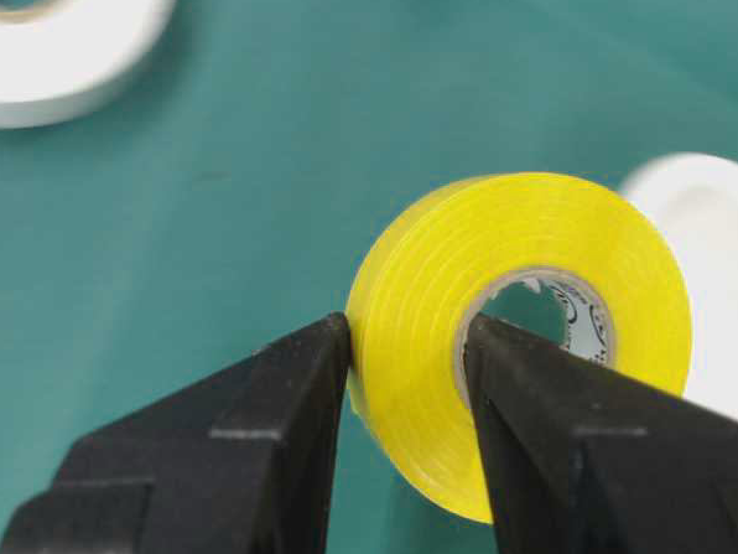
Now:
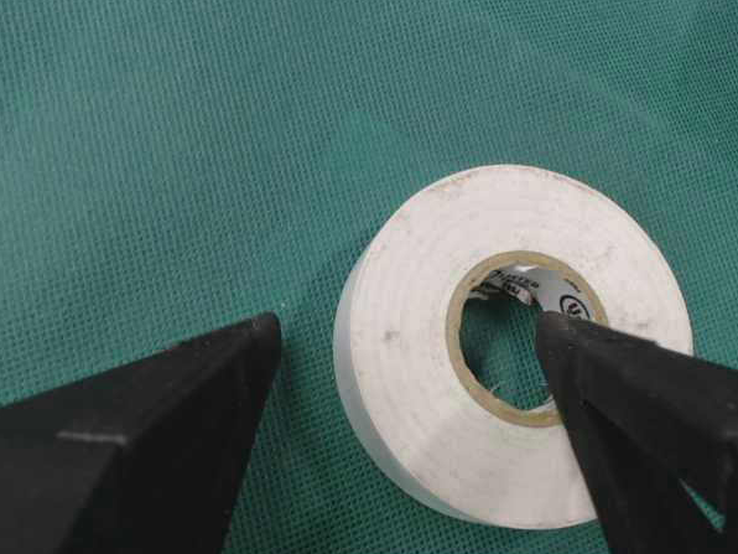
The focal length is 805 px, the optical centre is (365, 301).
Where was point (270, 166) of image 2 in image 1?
out of view
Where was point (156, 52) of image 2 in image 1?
out of view
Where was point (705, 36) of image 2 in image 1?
out of view
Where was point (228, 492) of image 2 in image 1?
on the gripper
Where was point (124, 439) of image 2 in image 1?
on the gripper
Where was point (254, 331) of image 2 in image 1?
on the gripper
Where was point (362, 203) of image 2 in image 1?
out of view
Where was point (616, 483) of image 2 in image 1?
on the gripper
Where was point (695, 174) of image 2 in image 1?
out of view
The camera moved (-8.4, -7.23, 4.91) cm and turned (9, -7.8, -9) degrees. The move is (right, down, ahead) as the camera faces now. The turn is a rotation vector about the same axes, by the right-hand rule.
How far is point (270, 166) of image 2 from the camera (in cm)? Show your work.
Match in image 1: out of view, so can't triangulate
Depth ≈ 18.0 cm
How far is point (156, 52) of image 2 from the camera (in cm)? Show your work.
Match in image 1: out of view, so can't triangulate
Depth ≈ 18.0 cm
